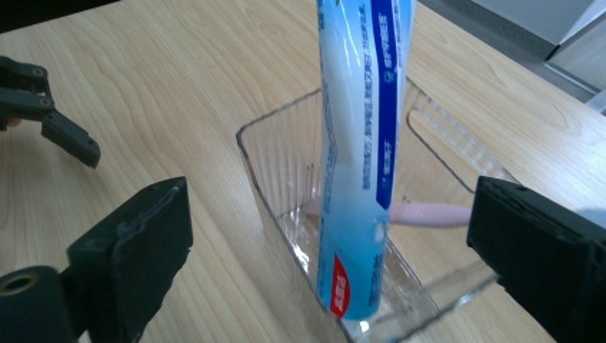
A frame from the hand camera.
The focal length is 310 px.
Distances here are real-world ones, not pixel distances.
Question: how far away is point 259,110 from point 395,97
Answer: About 7.3 inches apart.

Question: Can you estimate how far point 39,132 is from point 342,72?
Answer: approx 11.5 inches

Question: How far off is point 216,257 from point 196,37?
Answer: Straight line: 10.4 inches.

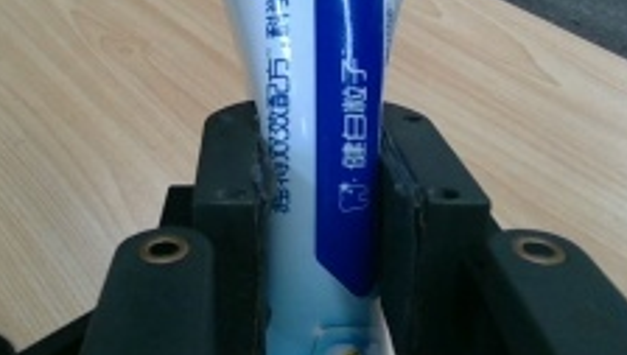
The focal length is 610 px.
Question: how far away is point 342,230 from point 550,104
Answer: About 11.7 inches apart.

Question: Can you estimate how far point 337,188 is from point 46,34?
Answer: approx 14.3 inches

Question: How far off is point 468,227 from point 230,230?
Answer: Straight line: 1.2 inches.

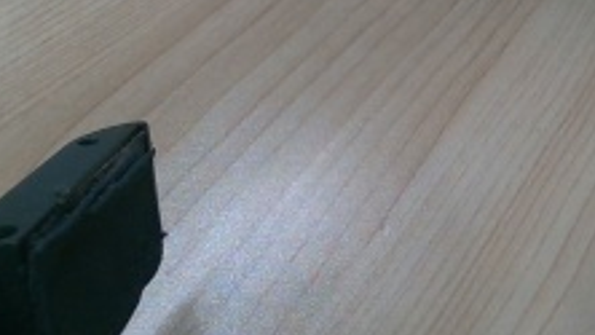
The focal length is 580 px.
Question: how far away is point 590,38 from point 205,6
Answer: About 4.8 inches apart.

Question: Can you estimate how far point 529,105 is from point 199,175?
Answer: approx 3.7 inches

Question: How far off is point 545,237 from point 494,65?
Answer: Straight line: 2.2 inches.

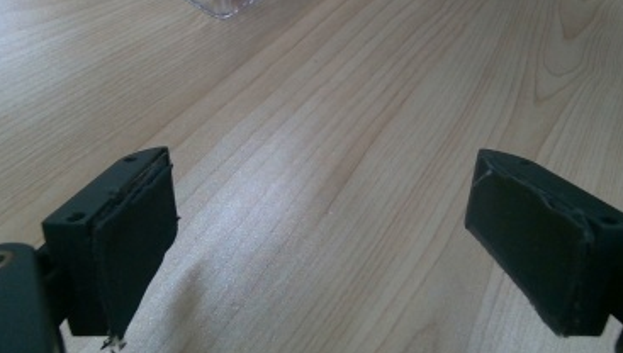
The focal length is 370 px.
Question: how far away is point 258,306 from point 197,165
Answer: About 2.4 inches apart.

Question: Can you estimate how far point 442,241 is from point 515,77?
Answer: approx 4.7 inches

Question: How far off is point 292,341 from point 106,133?
Answer: Straight line: 4.3 inches.

